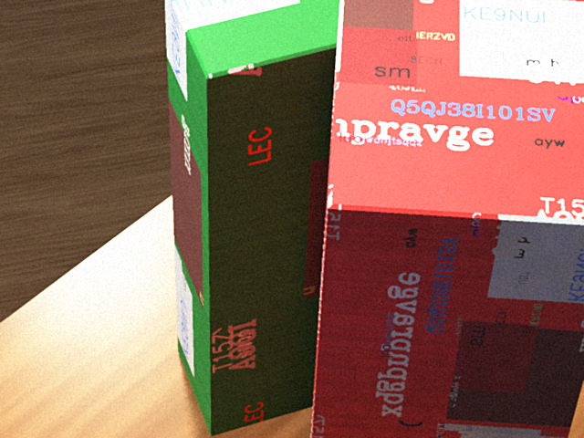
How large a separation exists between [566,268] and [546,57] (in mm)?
53

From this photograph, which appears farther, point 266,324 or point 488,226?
point 266,324

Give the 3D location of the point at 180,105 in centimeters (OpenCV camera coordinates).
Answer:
(-3.2, -3.2, 52.3)

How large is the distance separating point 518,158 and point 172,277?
25.5cm

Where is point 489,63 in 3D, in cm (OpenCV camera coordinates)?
(4.7, -3.7, 44.4)

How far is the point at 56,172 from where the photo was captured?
90.38 inches

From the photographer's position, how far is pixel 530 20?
453 millimetres

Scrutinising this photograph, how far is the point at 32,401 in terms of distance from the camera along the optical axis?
0.626 m

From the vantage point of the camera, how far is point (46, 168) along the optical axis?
2.300m

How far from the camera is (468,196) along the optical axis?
0.419m

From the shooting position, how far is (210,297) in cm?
55.6

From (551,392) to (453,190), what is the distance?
0.251 feet

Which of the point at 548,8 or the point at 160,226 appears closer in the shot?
the point at 548,8

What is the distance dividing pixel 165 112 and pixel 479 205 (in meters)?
1.960

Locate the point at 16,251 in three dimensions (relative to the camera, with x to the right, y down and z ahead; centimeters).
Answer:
(-32.9, 3.9, 221.9)

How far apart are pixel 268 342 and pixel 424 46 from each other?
0.166m

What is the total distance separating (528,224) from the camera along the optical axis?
0.417 m

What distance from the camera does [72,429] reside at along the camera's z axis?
2.034 feet

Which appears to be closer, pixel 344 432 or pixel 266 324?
pixel 344 432

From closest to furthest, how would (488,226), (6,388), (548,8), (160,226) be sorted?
(488,226), (548,8), (6,388), (160,226)

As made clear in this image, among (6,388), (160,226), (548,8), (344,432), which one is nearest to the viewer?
(548,8)

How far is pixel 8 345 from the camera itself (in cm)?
64.0

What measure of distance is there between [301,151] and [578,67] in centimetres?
10.0
